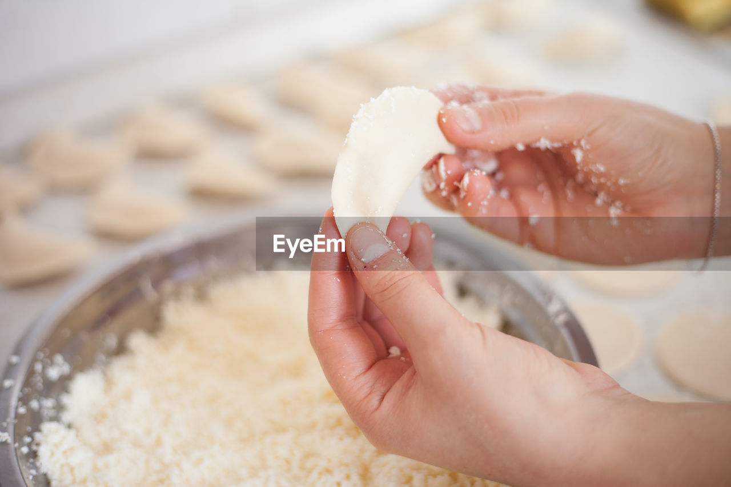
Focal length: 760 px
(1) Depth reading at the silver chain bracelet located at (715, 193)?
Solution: ~0.302 m
